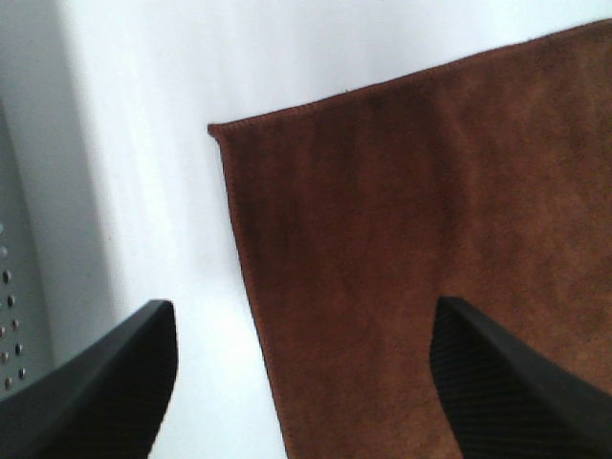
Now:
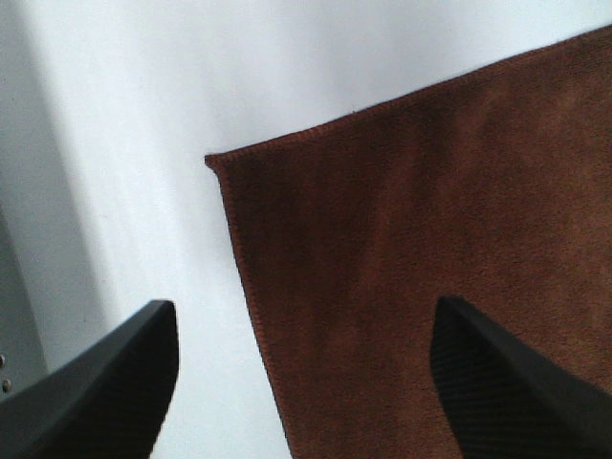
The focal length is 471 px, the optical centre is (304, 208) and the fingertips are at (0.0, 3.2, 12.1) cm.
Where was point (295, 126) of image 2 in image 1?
[292, 102]
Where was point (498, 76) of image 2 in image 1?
[476, 66]
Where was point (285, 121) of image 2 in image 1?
[283, 97]
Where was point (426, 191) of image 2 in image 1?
[412, 167]
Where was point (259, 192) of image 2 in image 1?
[257, 161]
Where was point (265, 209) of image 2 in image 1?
[262, 179]
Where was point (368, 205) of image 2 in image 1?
[358, 180]
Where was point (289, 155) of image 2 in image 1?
[285, 128]
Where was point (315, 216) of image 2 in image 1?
[308, 188]
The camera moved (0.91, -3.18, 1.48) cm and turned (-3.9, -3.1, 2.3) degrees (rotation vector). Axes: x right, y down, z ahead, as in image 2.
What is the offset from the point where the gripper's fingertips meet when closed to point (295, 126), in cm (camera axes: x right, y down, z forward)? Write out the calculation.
Same point in image 1: (292, 102)
Lens distortion: small
With the camera's turn undone = (292, 102) rotated by (3.9, 3.1, -2.3) degrees = (313, 68)
Shift in y = 68 - 126 = -58 px
Pixels from centre = 68 - 208 = -140 px
Depth = (focal length · move down - pixels from centre · move ahead) / shift = (471 · (-3.18) - (-140) · 1.48) / (-58) = (-1497.78 - (-207.2)) / (-58) = -1290.58 / (-58) = 22.3 cm
Right of the camera = (x - centre x) · depth / focal length = (295 - 304) · 22.3 / 471 = -0.4 cm
Down from the camera = (y - centre y) · depth / focal length = (126 - 208) · 22.3 / 471 = -3.9 cm
Offset = (right, down, depth) - fingertips = (-0.4, -3.9, 22.3) - (0.0, 3.2, 12.1) = (-0.4, -7.1, 10.2) cm
Is that point where the fingertips would close? no
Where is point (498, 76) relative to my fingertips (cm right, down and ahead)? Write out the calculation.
Same point in image 1: (476, 66)
Lens distortion: small
With the camera's turn undone = (476, 66) rotated by (3.9, 3.1, -2.3) degrees = (503, 19)
Shift in y = 19 - 76 = -57 px
Pixels from centre = 19 - 208 = -189 px
Depth = (focal length · move down - pixels from centre · move ahead) / shift = (471 · (-3.18) - (-189) · 1.48) / (-57) = (-1497.78 - (-279.72)) / (-57) = -1218.06 / (-57) = 21.4 cm
Right of the camera = (x - centre x) · depth / focal length = (498 - 304) · 21.4 / 471 = 8.8 cm
Down from the camera = (y - centre y) · depth / focal length = (76 - 208) · 21.4 / 471 = -6.0 cm
Offset = (right, down, depth) - fingertips = (8.8, -6.0, 21.4) - (0.0, 3.2, 12.1) = (8.8, -9.2, 9.3) cm
Is that point where the fingertips would close? no
